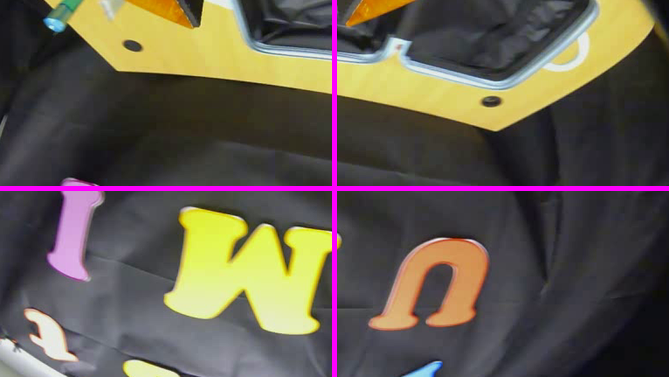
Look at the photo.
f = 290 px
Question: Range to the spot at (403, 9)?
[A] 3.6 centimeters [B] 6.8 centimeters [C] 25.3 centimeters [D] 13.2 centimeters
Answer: C

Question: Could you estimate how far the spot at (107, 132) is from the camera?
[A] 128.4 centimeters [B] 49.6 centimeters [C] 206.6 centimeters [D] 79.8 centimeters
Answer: B

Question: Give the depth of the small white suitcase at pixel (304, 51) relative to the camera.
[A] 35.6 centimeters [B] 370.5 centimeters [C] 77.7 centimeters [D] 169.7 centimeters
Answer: A

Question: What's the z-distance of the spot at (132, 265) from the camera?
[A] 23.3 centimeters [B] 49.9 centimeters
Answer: B

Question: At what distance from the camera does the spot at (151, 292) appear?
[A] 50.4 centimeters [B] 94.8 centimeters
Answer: A

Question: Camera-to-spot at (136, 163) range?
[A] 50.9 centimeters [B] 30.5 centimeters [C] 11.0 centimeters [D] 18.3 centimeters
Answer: A

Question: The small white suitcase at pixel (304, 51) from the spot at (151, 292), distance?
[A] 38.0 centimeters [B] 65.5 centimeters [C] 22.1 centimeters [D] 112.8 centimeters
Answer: B

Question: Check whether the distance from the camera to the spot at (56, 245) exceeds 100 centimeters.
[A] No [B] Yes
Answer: A

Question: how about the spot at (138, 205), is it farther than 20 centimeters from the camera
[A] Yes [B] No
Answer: A

